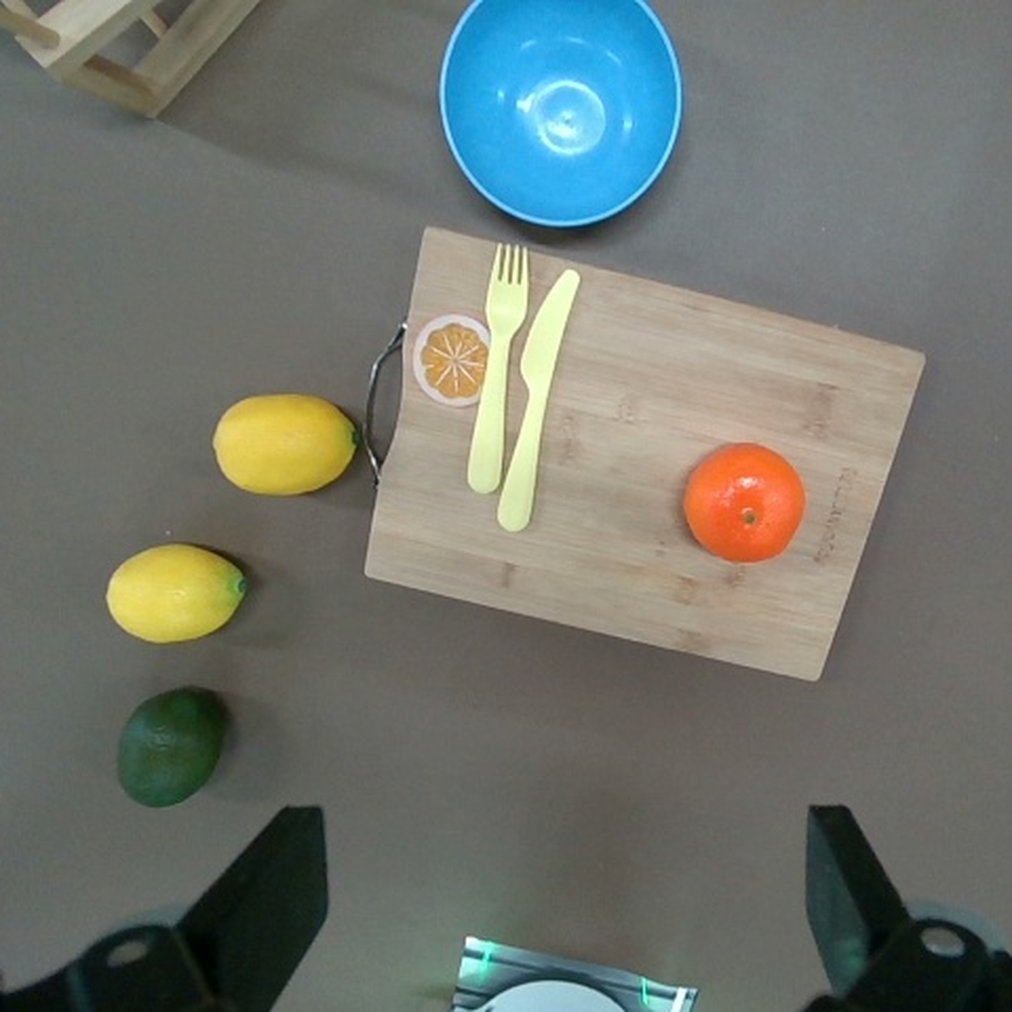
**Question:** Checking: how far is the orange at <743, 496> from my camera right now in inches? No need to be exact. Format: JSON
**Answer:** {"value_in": 19}

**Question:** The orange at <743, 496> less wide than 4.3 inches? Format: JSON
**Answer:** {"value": true}

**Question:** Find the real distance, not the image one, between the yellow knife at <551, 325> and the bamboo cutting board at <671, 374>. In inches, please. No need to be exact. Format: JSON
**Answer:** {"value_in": 3}

